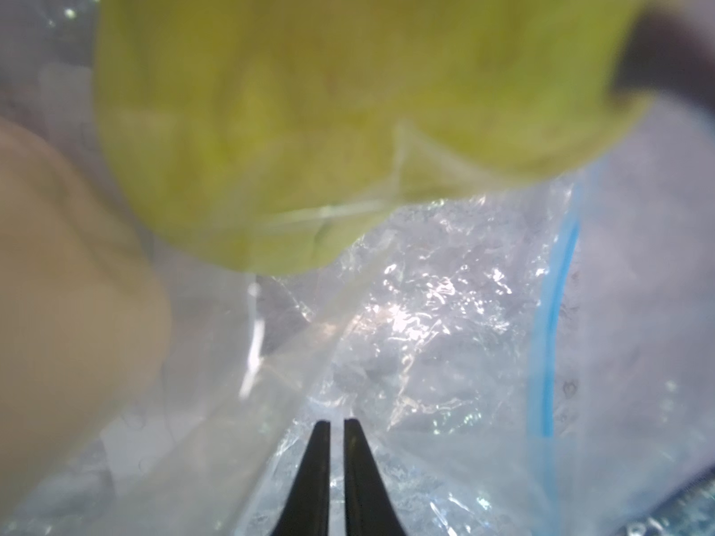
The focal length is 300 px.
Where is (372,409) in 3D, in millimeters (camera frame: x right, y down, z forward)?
(7, 61, 142)

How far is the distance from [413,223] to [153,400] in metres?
0.11

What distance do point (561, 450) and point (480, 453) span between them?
0.08 m

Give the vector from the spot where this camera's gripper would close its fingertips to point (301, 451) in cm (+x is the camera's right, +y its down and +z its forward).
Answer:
(-1.8, 2.5, 3.3)

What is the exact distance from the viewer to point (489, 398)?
17.3 centimetres

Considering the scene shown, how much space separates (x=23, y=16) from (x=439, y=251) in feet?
0.46

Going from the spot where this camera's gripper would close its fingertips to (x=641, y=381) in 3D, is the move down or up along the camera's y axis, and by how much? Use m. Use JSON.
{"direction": "down", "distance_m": 0.029}

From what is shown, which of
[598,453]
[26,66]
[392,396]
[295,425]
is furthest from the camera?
[598,453]

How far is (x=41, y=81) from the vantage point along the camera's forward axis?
6.9 cm

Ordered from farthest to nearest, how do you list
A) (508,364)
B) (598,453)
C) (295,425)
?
1. (598,453)
2. (508,364)
3. (295,425)

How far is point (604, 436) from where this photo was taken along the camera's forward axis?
0.24 meters

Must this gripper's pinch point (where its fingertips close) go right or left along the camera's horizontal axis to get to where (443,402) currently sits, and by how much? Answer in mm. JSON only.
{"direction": "right", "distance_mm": 50}

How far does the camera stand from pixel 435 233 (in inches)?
5.06

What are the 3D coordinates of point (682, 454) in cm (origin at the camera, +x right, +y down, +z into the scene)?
(30.8, 16.7, 31.0)

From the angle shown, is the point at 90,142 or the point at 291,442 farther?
the point at 291,442

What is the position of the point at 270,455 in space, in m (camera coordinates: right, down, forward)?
(-0.037, 0.073, 0.124)

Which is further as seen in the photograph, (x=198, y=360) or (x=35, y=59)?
(x=198, y=360)

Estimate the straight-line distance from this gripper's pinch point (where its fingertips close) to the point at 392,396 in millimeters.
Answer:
54

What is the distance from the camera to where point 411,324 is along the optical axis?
0.451ft

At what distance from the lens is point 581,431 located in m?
0.22

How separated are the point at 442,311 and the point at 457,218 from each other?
0.04m

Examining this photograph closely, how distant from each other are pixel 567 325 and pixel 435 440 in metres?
0.10

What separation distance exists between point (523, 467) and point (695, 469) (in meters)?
0.28

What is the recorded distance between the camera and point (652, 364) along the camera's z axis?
9.30 inches

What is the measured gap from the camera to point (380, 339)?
13.3cm

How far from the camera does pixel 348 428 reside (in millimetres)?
89

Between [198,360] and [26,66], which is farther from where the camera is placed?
[198,360]
